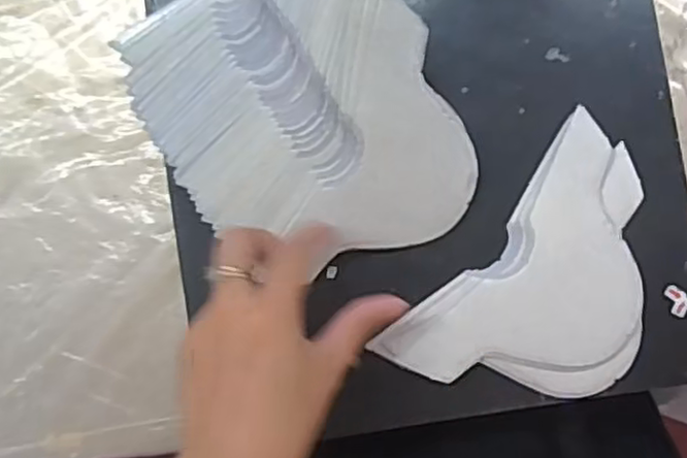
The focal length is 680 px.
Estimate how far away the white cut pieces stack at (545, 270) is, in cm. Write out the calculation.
Endpoints: (623, 145), (421, 376)
Physical size ≈ 17.6 cm
Size in the image = √((623 - 421)² + (376 - 145)²) = 307 px
Depth = focal length × physical size / size in the image = 680 × 17.6 / 307 = 39.0 cm
